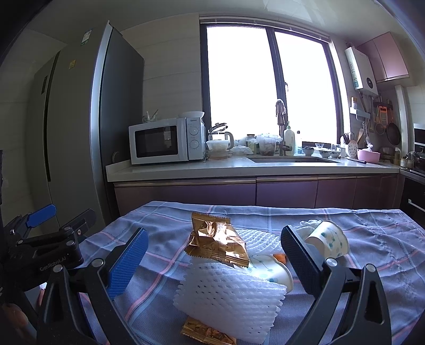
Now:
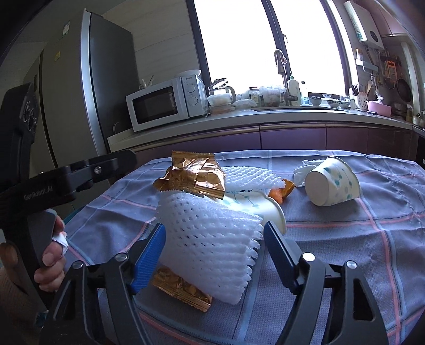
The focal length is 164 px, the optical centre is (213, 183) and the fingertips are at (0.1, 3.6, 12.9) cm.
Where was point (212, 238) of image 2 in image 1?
[249, 301]
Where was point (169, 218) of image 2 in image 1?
[204, 283]
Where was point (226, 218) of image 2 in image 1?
[263, 288]
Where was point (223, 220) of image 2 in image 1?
[260, 290]
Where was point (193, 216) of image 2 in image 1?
[232, 285]
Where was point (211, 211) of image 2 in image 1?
[249, 282]
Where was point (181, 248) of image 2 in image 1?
[216, 307]
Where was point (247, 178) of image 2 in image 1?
[261, 246]
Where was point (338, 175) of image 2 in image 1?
[331, 239]
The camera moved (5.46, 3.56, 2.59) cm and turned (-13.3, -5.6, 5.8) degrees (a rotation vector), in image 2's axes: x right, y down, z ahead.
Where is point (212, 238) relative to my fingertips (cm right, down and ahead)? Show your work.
Same point in image 1: (249, 301)
Lens distortion: too large to triangulate
Depth by eye ≈ 11.2 cm
Right of the camera = (x - centre x) · depth / focal length = (212 - 213) · 11.2 / 164 = -0.1 cm
Down from the camera = (y - centre y) · depth / focal length = (238 - 183) · 11.2 / 164 = 3.8 cm
From the fingertips = (right, down, depth) - fingertips = (-0.1, 3.8, 11.2) - (0.1, 3.6, 12.9) = (-0.2, 0.2, -1.7) cm
Would the fingertips close on that exact spot? yes
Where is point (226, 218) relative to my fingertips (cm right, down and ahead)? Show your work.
Same point in image 1: (263, 288)
Lens distortion: too large to triangulate
Depth by eye ≈ 11.8 cm
Right of the camera = (x - centre x) · depth / focal length = (226 - 213) · 11.8 / 164 = 0.9 cm
Down from the camera = (y - centre y) · depth / focal length = (218 - 183) · 11.8 / 164 = 2.5 cm
From the fingertips = (right, down, depth) - fingertips = (0.9, 2.5, 11.8) - (0.1, 3.6, 12.9) = (0.8, -1.1, -1.1) cm
Would the fingertips close on that exact spot? maybe
